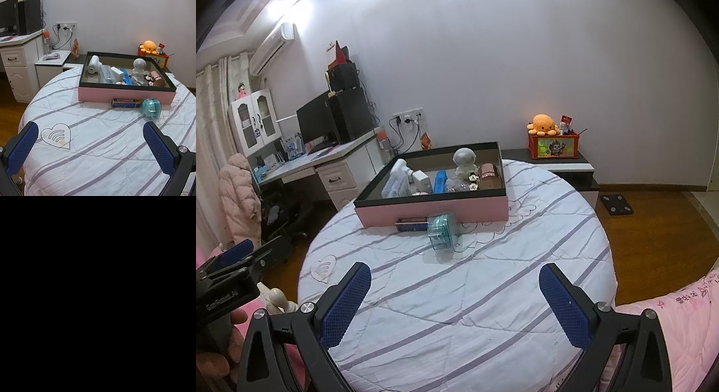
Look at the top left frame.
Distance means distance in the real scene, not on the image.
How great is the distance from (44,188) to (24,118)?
0.620ft

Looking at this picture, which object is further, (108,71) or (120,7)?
(120,7)

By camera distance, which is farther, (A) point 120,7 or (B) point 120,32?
(B) point 120,32

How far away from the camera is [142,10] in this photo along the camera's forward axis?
1097 mm

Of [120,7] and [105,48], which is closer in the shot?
[120,7]

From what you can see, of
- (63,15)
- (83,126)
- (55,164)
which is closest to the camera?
(55,164)

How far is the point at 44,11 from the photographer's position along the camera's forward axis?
1120 mm

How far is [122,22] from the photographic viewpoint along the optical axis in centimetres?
119.9

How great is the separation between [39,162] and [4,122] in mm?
1215

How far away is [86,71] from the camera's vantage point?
16.92 inches

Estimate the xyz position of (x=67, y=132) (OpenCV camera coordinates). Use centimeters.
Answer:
(-6.3, 7.4, 26.0)

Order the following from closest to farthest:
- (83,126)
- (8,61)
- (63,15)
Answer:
(83,126)
(8,61)
(63,15)

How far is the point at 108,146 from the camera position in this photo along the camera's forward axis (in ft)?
0.79

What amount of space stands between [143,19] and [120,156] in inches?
56.40

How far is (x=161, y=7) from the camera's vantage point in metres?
1.04

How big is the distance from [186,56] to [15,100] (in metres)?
2.34

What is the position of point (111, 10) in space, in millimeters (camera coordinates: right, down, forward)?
(159, -931, 1121)

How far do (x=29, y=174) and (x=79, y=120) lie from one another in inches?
6.58

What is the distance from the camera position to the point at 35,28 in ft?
3.52

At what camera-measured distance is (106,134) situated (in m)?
0.26

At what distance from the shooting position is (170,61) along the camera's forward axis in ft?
4.75

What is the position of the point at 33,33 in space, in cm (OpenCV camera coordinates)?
(-61.7, -60.3, 98.8)

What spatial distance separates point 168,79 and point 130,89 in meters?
0.16
